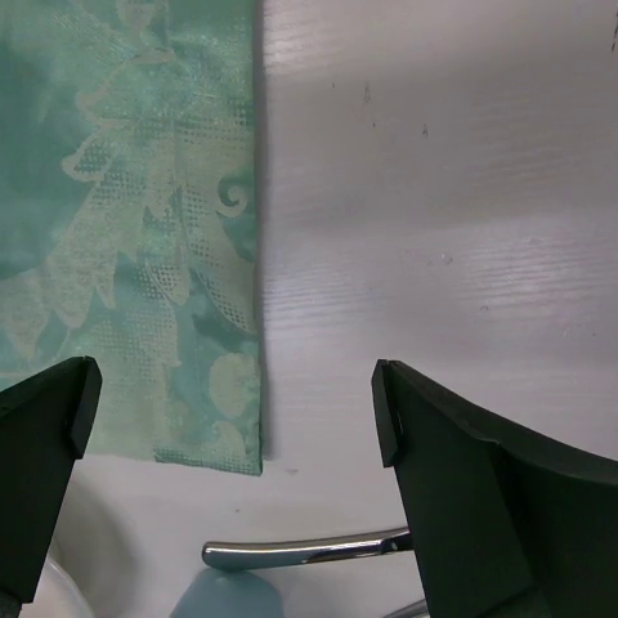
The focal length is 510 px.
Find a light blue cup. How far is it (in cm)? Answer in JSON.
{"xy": [223, 595], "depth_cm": 28.3}
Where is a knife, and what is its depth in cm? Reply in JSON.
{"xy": [307, 551], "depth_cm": 27.3}
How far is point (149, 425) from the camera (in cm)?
24.6
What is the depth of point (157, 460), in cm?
25.7
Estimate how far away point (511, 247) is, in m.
0.17
